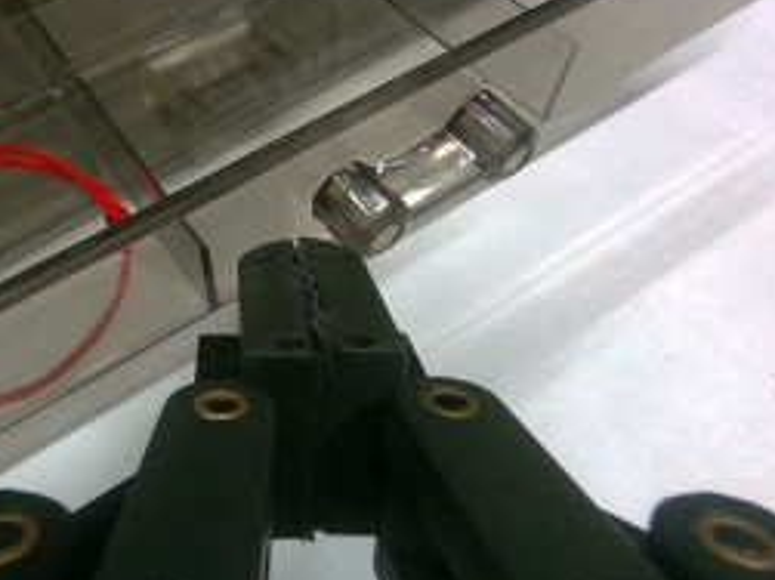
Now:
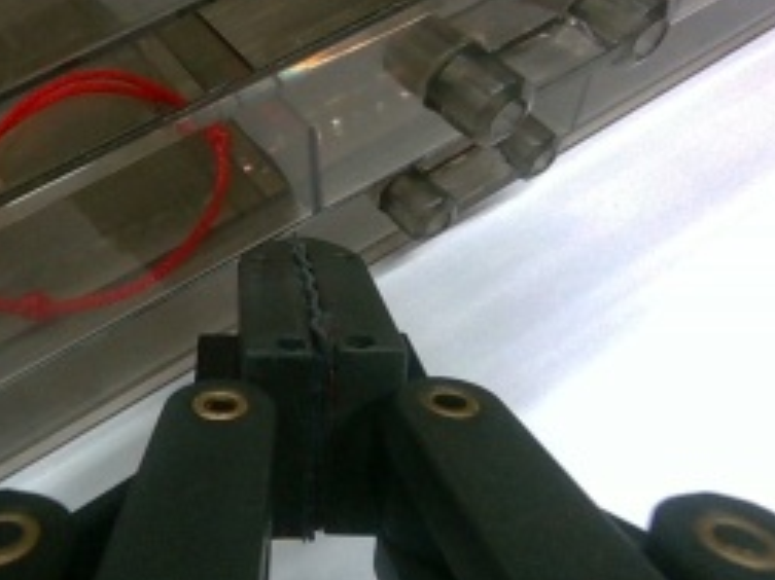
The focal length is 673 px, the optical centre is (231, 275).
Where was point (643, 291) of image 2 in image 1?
hidden
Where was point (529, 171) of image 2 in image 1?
[276, 92]
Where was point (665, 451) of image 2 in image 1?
hidden
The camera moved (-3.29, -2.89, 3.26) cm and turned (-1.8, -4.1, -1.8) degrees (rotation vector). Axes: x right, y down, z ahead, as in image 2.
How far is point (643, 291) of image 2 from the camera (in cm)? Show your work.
In image 1: hidden, so can't triangulate
Depth ≈ 12.9 cm
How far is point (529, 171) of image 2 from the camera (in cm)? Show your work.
In image 1: (276, 92)
Lens distortion: small
With the camera's turn undone = (276, 92) rotated by (1.8, 4.1, 1.8) degrees = (332, 70)
Shift in x = 332 − 529 = -197 px
Pixels from centre = 332 − 231 = 101 px
Depth = (focal length × move right − pixels from centre × move ahead) / shift = (673 × (-3.29) − 101 × 3.26) / (-197) = (-2214.17 − 329.26) / (-197) = -2543.43 / (-197) = 12.9 cm
